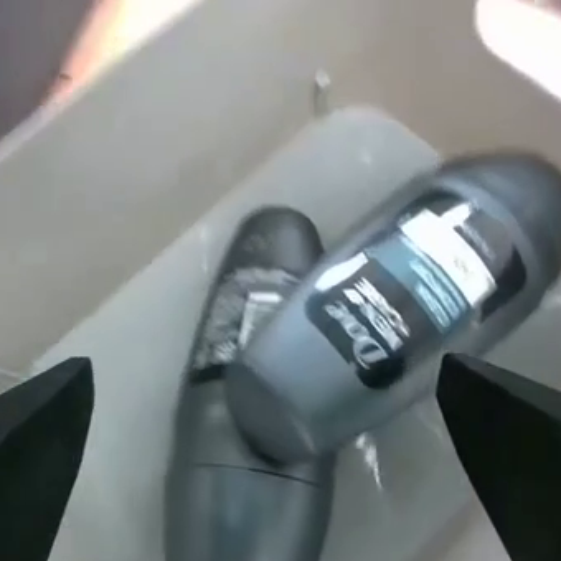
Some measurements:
How far in front of the end effector tip, along its axis, is the bottle seen at (438, 274)?
[A] 1.0 in
[B] 0.5 in
[C] 0.3 in
A
How far should the hand move laterally to line up with the bottle seen at (438, 274)?
[A] right 1.5 in
[B] left 1.5 in
A
Please tell me how far I should go up or down in the gripper's frame to center on the bottle seen at (438, 274).
up 0.6 in
